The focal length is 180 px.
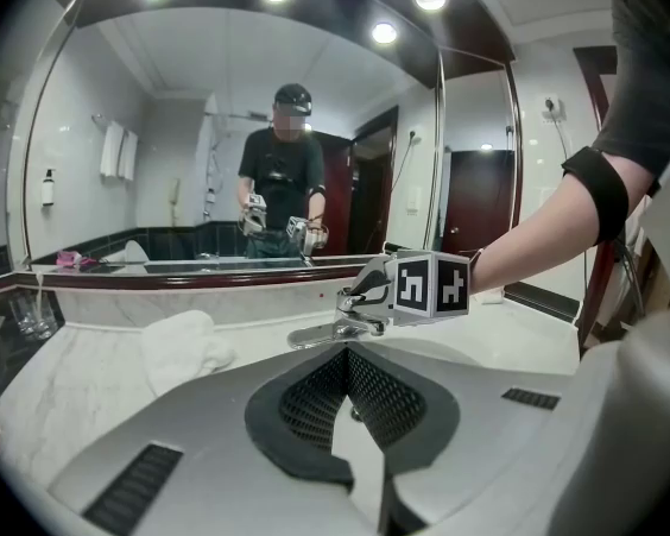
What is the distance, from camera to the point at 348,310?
0.38 m

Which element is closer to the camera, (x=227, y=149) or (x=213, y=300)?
(x=213, y=300)

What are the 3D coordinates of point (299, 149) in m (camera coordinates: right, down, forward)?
(-0.208, -0.674, 0.889)

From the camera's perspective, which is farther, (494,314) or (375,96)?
(375,96)

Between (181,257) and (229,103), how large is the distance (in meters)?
1.51

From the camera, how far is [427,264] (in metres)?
0.16

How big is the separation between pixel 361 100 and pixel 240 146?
54.63 inches

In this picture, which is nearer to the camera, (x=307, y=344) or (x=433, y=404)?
(x=433, y=404)

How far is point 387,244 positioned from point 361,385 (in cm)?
125.9

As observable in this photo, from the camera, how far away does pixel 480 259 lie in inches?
8.12

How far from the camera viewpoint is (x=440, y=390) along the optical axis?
0.06m

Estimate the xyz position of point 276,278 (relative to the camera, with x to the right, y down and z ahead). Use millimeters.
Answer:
(-136, 26, 406)

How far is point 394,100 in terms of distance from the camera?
1.01m

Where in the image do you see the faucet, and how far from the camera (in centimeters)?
(330,332), 41.2 centimeters

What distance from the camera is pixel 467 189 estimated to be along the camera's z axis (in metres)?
1.50

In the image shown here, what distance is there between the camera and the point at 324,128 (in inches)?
61.45

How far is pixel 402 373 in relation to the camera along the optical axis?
0.236 ft

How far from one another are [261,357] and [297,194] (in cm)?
89.1
